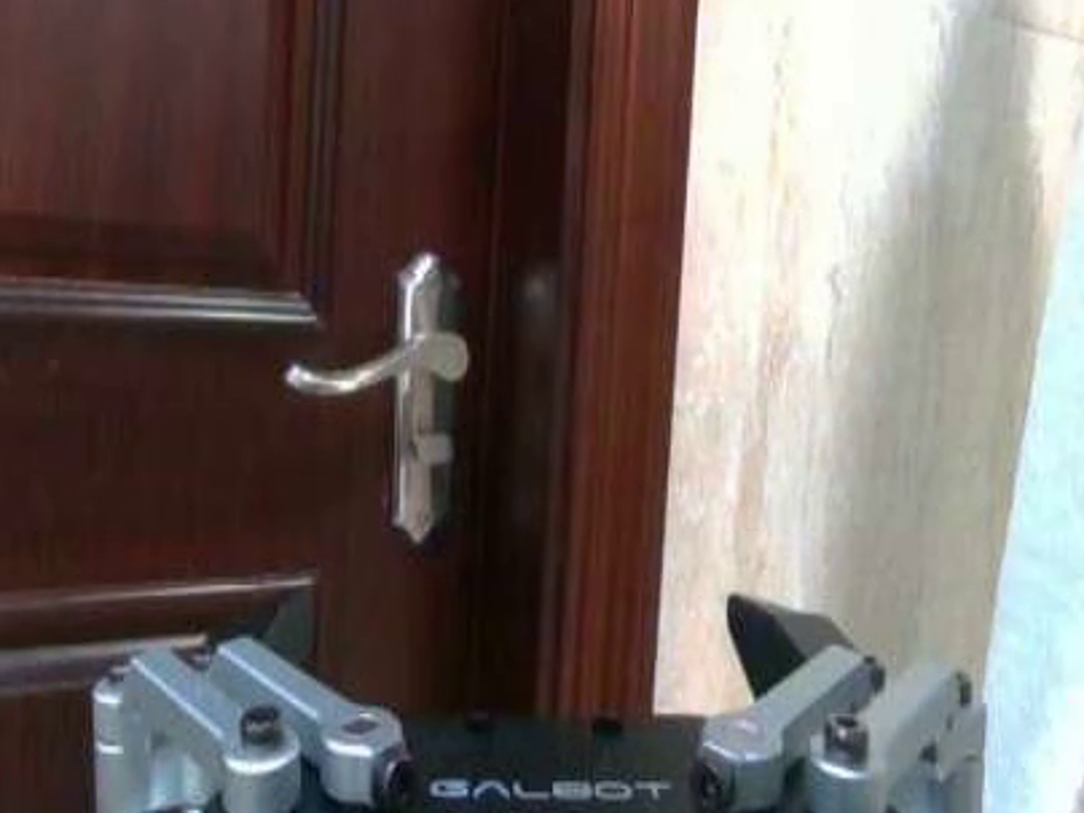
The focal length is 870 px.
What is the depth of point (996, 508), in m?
0.70
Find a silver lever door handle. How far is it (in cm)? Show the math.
Location: (433, 355)
Edge pixels: (285, 377), (469, 354)
Span in pixels = sqrt((469 - 285)^2 + (377 - 354)^2) = 185 px
True span ≈ 11.8 cm
Distance from the camera = focal length * true span / span in pixels = 870 * 11.8 / 185 = 55.5 cm
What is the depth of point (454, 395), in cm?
60.1
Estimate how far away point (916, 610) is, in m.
0.67
